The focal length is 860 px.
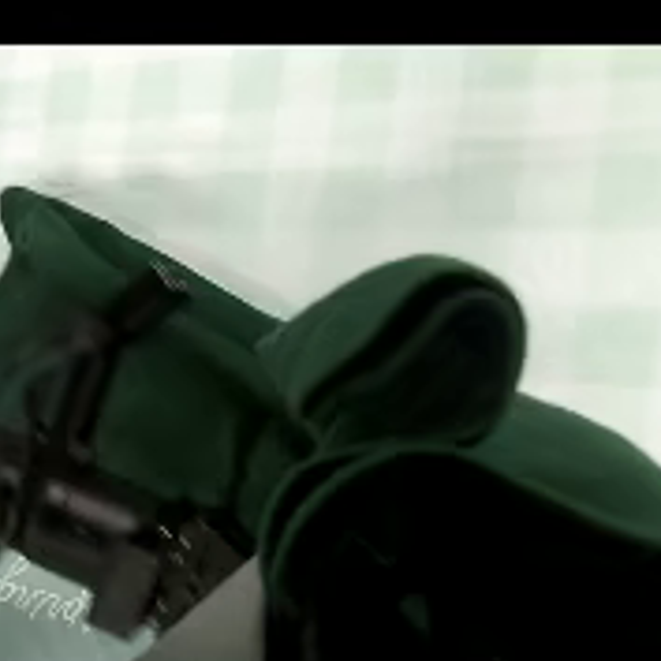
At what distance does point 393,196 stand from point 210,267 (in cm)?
12.4

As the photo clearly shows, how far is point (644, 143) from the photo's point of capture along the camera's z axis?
1.454ft

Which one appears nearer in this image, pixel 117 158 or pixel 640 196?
pixel 640 196

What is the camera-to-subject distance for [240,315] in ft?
1.665

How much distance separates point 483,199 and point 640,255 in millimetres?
86

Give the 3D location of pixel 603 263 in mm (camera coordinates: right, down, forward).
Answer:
(136, -33, 441)

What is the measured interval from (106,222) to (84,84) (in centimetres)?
11.1

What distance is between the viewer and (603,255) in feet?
1.449

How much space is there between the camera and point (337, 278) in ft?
1.642

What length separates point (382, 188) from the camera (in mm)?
498

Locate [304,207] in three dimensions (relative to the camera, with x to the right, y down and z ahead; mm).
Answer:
(-16, -73, 518)

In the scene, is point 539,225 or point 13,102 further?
point 13,102

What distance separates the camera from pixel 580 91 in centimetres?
46.1

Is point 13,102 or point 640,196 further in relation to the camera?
point 13,102

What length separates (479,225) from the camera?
0.471 m

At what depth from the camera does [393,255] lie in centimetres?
48.8

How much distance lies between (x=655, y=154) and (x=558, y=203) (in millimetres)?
49

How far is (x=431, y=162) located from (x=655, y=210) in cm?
12.1

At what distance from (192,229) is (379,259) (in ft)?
0.430

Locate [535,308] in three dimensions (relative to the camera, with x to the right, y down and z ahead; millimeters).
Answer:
(105, -11, 451)

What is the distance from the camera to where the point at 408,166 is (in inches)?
19.43
